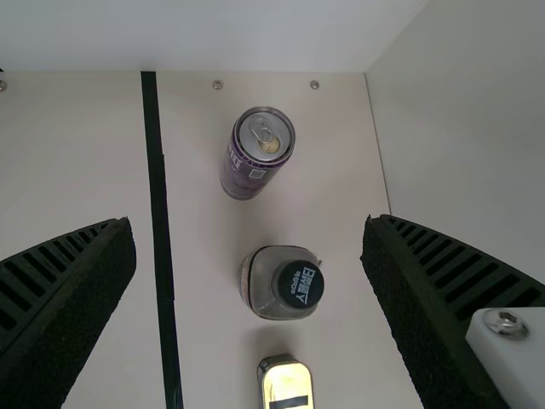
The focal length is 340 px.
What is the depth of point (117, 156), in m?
0.407
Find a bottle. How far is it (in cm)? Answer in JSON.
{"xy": [281, 276], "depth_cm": 25.9}
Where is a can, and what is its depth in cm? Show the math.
Position in the image: (261, 142)
Endpoints: (231, 133), (276, 171)
Size in the image = sqrt((276 - 231)**2 + (171 - 133)**2) = 59 px
Physical size ~ 5.1 cm
Distance = focal length * physical size / size in the image = 340 * 5.1 / 59 = 29.4 cm
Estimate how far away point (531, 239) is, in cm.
29.0
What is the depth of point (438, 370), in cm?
6.6
